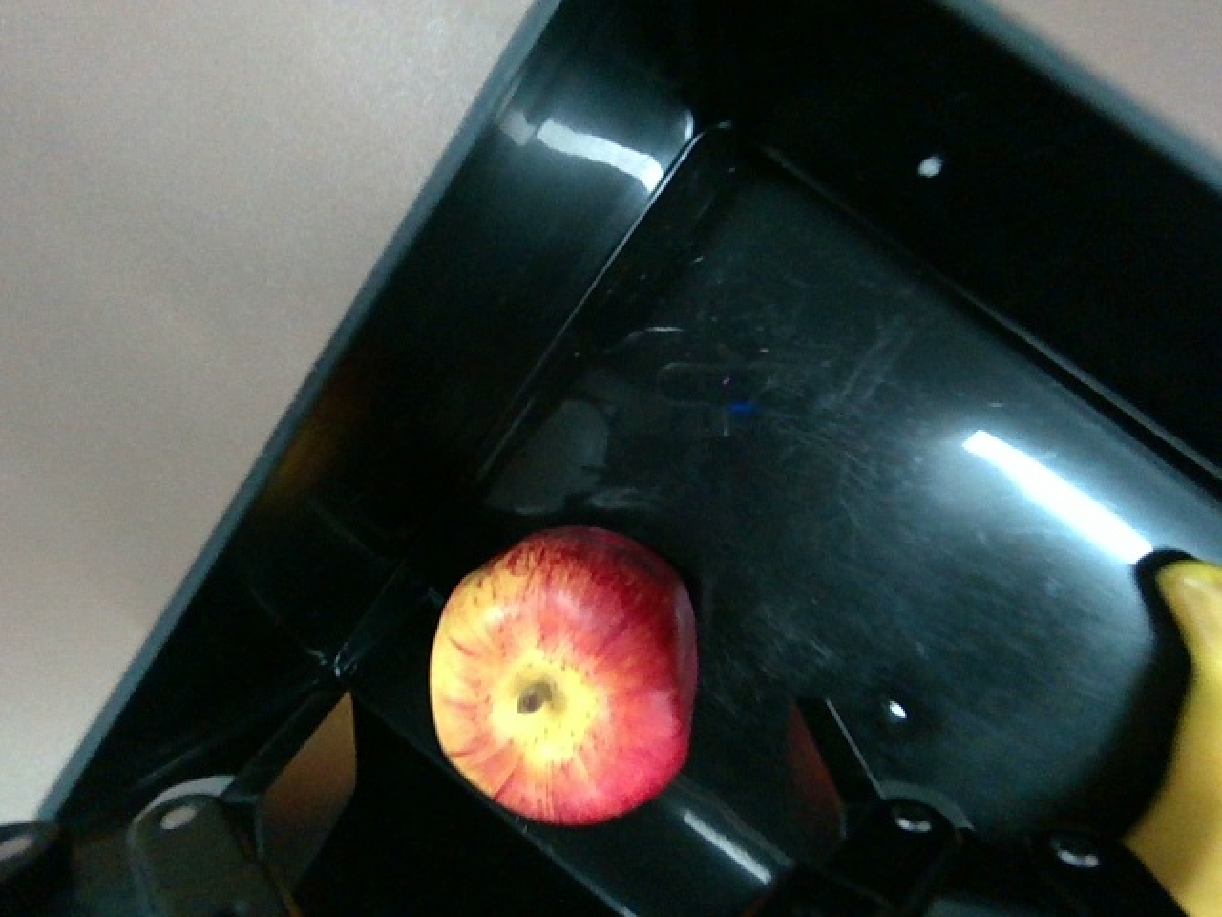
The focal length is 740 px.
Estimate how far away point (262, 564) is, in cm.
16.2
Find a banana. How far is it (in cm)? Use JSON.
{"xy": [1173, 839], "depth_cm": 19.0}
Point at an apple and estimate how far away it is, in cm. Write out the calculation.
Position in the image: (562, 667)
Edges: (563, 528), (563, 824)
Size in pixels = 824 − 528 = 296 px
Real size ≈ 7.0 cm
Distance = focal length × real size / size in pixels = 740 × 7.0 / 296 = 17.5 cm
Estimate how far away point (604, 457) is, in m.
0.230
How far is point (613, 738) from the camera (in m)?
0.167
